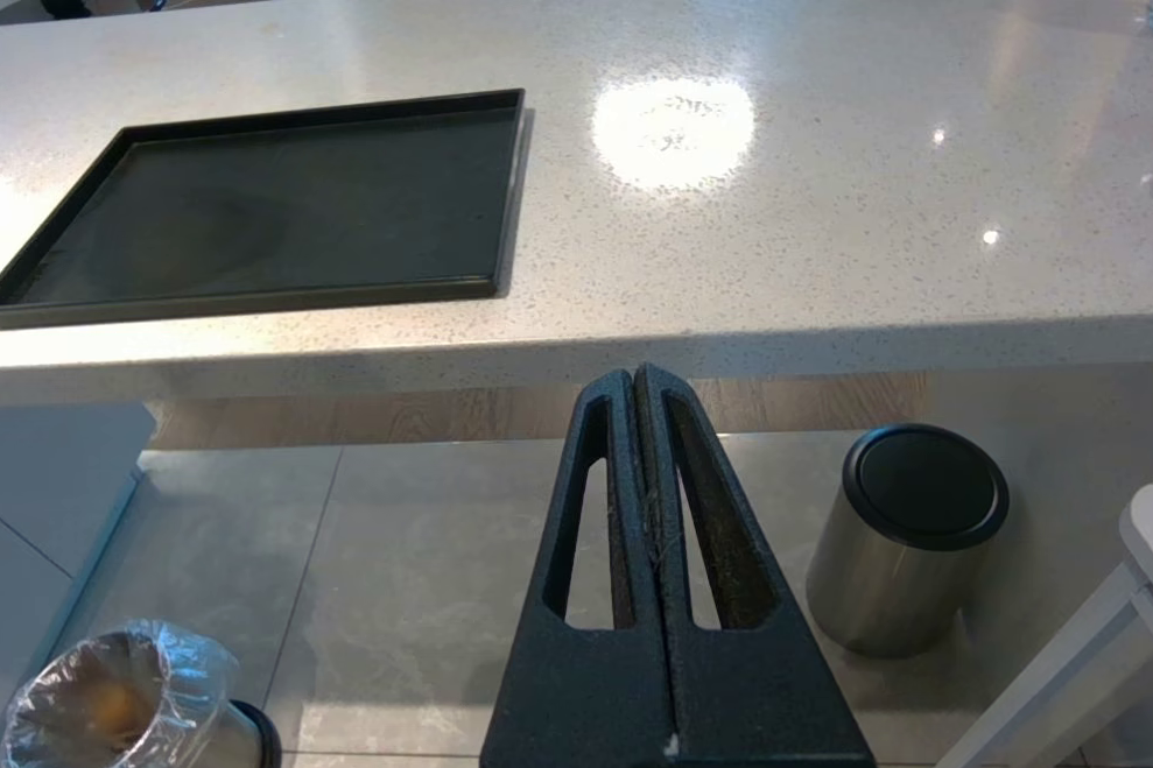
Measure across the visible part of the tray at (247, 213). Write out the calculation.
Physical size: about 36.1 cm
Edge pixels: (36, 230), (513, 192)
Size in the image = sqrt((513 - 36)^2 + (230 - 192)^2) = 479 px
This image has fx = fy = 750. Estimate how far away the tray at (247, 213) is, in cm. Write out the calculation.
Depth = focal length * physical size / size in the image = 750 * 36.1 / 479 = 56.5 cm
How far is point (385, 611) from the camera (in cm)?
124.6
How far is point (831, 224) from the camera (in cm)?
48.0
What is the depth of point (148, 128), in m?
0.641
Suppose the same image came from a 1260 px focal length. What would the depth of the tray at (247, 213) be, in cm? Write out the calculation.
Depth = focal length * physical size / size in the image = 1260 * 36.1 / 479 = 95.0 cm
